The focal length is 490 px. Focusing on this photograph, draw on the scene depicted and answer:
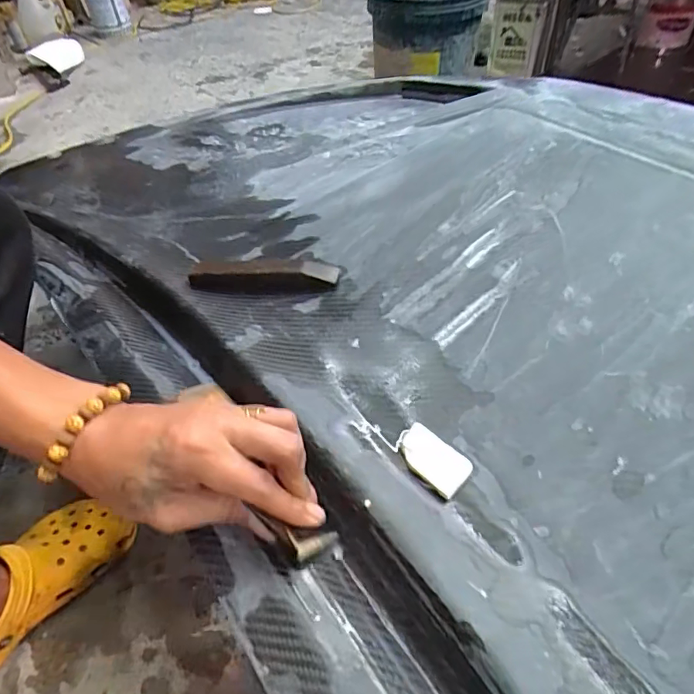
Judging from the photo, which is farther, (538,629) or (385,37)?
(385,37)

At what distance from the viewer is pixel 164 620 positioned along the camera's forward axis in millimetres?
557

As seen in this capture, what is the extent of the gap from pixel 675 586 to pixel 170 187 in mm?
611

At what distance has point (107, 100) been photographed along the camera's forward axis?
1731 mm

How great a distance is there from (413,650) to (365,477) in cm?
9.5

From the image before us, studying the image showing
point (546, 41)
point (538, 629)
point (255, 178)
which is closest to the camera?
point (538, 629)

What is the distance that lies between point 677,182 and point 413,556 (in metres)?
0.37

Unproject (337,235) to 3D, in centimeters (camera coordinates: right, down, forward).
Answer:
(-1.0, -10.8, 46.7)

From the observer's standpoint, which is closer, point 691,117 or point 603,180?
point 603,180

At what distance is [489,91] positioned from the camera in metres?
0.69

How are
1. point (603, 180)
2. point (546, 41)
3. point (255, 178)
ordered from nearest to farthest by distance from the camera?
point (603, 180)
point (255, 178)
point (546, 41)

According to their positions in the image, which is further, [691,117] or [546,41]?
[546,41]

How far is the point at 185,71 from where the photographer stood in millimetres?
1836

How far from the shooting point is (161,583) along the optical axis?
58.4 cm

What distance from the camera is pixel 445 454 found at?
312 mm

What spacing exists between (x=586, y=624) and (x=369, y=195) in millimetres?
390

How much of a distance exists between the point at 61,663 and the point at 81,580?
0.266 feet

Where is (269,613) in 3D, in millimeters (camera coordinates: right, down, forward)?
(-44, 149, 274)

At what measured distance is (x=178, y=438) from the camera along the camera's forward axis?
0.26 metres

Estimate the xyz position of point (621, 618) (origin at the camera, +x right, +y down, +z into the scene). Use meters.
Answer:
(0.141, 0.139, 0.256)

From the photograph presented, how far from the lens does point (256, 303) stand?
1.405 ft

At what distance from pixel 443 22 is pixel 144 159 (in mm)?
936

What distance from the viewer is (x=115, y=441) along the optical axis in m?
0.27
